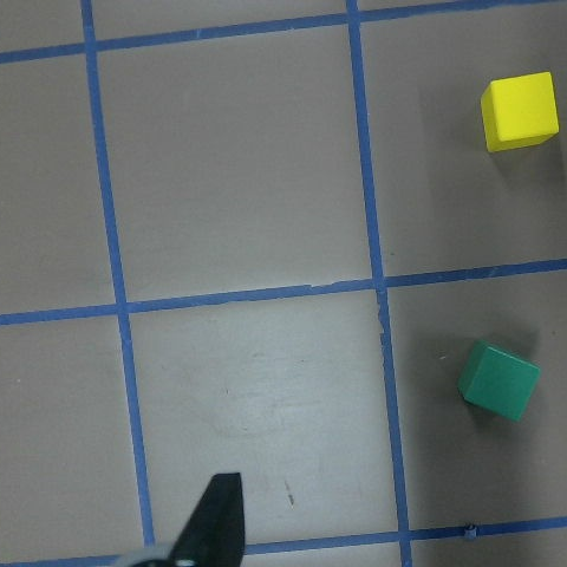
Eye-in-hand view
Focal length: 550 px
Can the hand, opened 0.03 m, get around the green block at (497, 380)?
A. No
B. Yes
A. No
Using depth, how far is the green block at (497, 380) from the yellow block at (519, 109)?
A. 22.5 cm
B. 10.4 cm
A. 22.5 cm
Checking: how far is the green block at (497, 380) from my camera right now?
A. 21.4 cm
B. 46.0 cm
B. 46.0 cm
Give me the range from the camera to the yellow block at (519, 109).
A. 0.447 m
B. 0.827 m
A. 0.447 m
